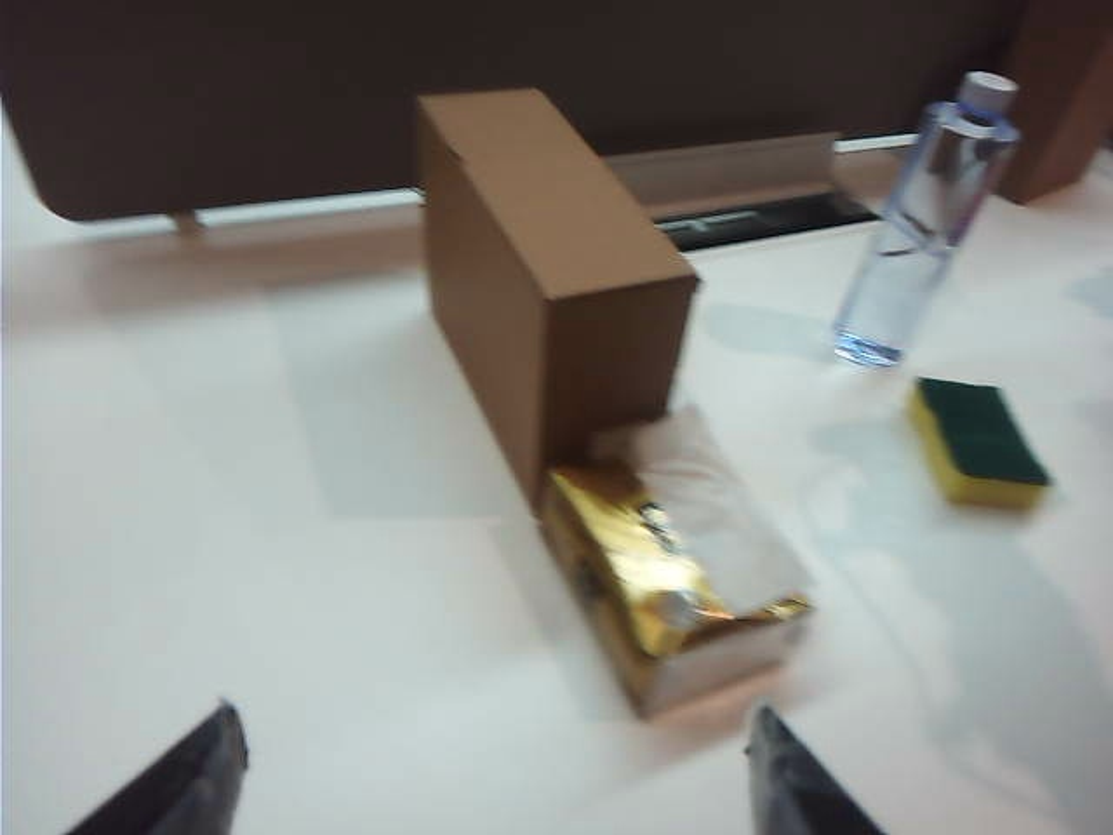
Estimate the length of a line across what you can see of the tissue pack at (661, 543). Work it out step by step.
Actual size ≈ 13.6 cm
Endpoints: (619, 464), (735, 680)
Size in pixels = √((735 - 619)² + (680 - 464)²) = 245 px
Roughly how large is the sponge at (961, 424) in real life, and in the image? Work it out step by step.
Actual size ≈ 11.1 cm
Endpoints: (935, 379), (1009, 507)
Size in pixels = √((1009 - 935)² + (507 - 379)²) = 148 px
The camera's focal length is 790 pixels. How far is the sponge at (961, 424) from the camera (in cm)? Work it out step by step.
Distance from the camera = focal length · actual size / size in pixels = 790 · 11.1 / 148 = 59.2 cm
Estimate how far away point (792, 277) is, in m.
0.761
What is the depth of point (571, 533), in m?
0.453
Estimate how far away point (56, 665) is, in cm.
40.8
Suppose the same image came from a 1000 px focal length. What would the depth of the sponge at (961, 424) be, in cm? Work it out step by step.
Distance from the camera = focal length · actual size / size in pixels = 1000 · 11.1 / 148 = 75.0 cm
